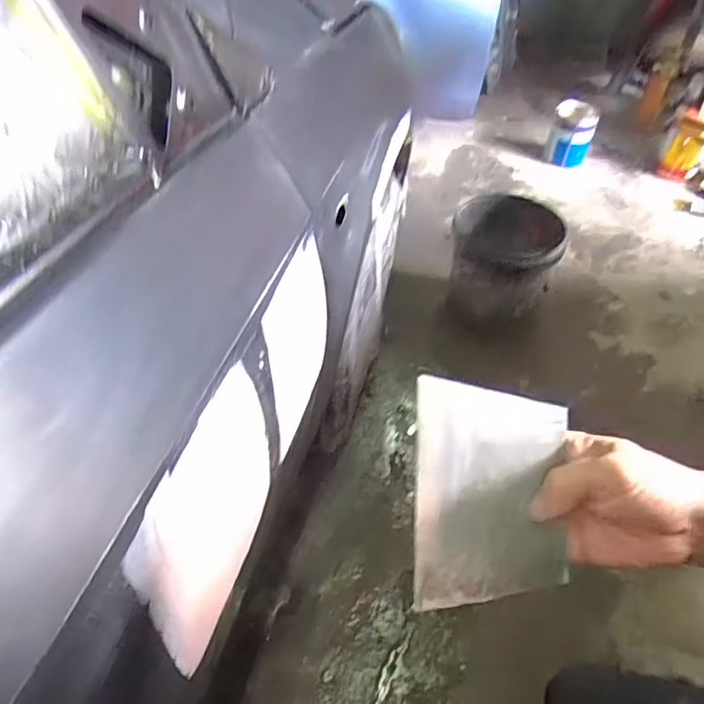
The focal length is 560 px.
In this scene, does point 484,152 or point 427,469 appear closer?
point 427,469

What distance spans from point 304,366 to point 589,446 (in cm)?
51.2

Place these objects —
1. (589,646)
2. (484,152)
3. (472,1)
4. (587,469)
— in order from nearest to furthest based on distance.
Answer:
(587,469) < (589,646) < (472,1) < (484,152)

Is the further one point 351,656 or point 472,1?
point 472,1

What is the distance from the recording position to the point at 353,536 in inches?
50.97

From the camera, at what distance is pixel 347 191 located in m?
0.83

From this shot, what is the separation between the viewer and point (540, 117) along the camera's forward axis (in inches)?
96.17

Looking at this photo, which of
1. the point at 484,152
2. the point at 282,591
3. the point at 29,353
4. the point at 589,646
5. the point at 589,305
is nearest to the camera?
the point at 29,353

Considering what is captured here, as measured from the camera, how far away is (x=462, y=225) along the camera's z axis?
1.63m

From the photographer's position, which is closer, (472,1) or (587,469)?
(587,469)

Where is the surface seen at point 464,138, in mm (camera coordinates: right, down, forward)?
(528, -1004, 2621)

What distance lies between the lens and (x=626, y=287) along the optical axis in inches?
72.09

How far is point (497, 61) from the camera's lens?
249.0 centimetres

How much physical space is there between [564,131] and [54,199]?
7.152 feet

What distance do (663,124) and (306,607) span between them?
2255mm

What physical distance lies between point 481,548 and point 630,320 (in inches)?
62.44

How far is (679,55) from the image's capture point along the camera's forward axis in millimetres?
2295

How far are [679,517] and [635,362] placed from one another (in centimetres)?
141.3

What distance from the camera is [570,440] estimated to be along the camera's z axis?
0.37 metres

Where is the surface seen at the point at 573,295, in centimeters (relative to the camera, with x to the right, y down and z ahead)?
(71.4, -18.1, 179.8)

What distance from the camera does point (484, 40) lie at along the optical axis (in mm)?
2285

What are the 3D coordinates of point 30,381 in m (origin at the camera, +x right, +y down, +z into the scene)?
(-0.307, 0.028, 0.533)

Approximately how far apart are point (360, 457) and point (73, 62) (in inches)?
45.03
